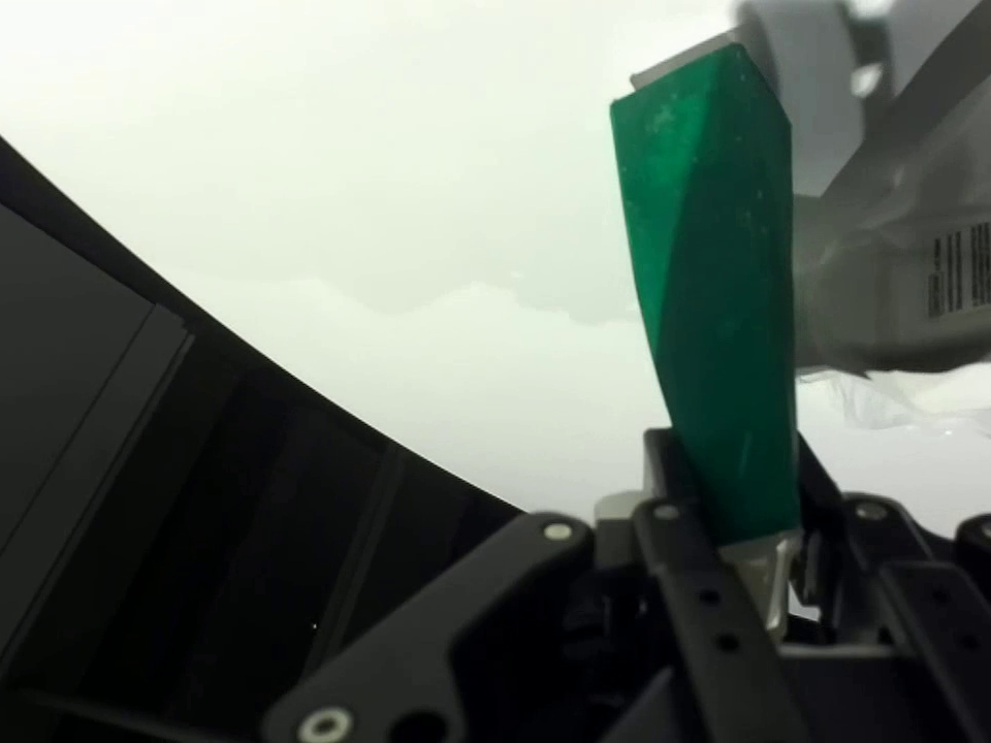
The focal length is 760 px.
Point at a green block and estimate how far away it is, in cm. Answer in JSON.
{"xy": [713, 278], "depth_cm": 14.2}
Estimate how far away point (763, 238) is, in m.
0.140
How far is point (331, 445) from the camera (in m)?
2.286
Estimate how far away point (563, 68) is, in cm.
19.5
